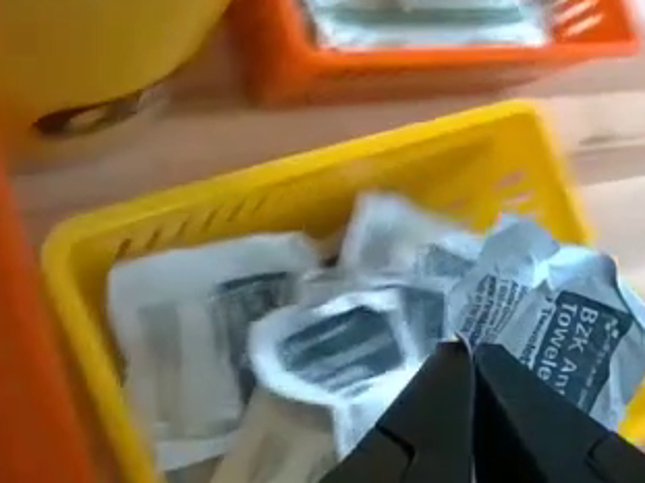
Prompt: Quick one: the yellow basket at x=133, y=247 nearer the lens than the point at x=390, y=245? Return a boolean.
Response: true

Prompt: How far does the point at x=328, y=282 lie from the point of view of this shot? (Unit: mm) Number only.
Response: 187

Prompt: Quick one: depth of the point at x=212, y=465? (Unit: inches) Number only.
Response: 6.6

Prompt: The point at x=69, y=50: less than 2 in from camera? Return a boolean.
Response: false

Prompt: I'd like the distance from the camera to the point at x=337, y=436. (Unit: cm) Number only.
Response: 16.6

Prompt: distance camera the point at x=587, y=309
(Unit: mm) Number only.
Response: 167

